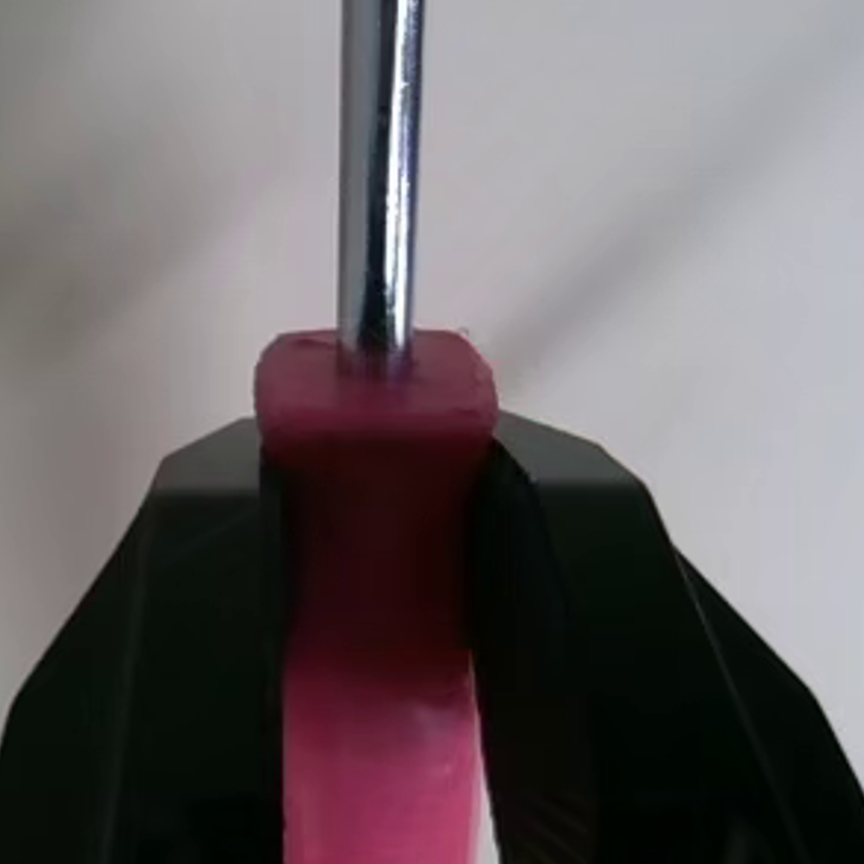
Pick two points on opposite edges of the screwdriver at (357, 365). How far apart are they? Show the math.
Physical span ≈ 1.7 cm
Edges: (260, 365), (482, 365)
Span in pixels = 482 - 260 = 222 px
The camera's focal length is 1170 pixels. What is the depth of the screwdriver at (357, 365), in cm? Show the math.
Distance = focal length * physical span / span in pixels = 1170 * 1.7 / 222 = 9.0 cm
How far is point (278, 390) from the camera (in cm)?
8.8
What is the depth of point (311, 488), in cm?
8.6
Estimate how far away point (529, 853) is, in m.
0.072
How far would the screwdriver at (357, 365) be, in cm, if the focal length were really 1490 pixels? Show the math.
Distance = focal length * physical span / span in pixels = 1490 * 1.7 / 222 = 11.4 cm
